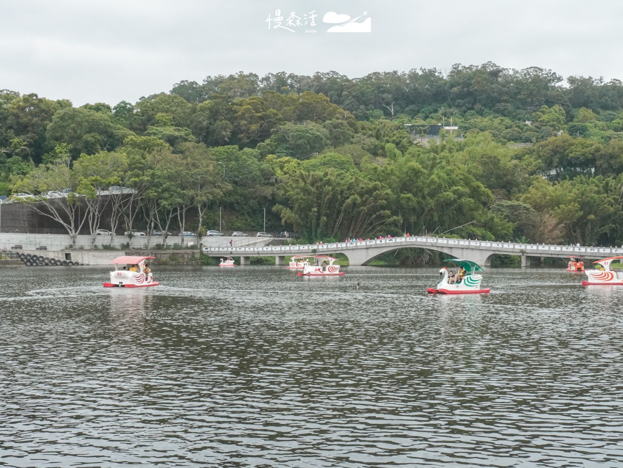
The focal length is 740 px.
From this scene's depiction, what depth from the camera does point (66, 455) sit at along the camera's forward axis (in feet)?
50.0

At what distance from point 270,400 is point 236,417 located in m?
1.72

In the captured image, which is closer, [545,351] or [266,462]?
[266,462]

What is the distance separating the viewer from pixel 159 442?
634 inches

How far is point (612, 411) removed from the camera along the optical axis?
1840cm

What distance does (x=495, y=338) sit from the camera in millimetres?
30632

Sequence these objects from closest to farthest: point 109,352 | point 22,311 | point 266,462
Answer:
point 266,462
point 109,352
point 22,311

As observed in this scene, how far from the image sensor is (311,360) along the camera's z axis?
994 inches

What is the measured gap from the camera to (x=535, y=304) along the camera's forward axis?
147ft

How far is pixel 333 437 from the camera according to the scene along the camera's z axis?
53.8 ft

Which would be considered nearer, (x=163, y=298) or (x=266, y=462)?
(x=266, y=462)

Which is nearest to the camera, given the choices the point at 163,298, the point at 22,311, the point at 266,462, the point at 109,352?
the point at 266,462

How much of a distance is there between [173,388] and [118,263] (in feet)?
132

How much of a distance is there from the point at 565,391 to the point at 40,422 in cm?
1387

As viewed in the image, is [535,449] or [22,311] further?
[22,311]

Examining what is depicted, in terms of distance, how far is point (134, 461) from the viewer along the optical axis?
1489cm

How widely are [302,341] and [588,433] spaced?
1447cm

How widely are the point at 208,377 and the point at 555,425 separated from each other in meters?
10.2

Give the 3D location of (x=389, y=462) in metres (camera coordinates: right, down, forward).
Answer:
(1.56, 4.54, 14.74)

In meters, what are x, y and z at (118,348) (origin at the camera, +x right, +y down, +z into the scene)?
(-7.26, 4.30, 27.95)

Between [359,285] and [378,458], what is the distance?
44715 millimetres

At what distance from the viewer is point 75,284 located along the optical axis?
60122 mm

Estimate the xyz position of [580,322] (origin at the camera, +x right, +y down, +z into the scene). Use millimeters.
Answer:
(13054, 4308, 35815)
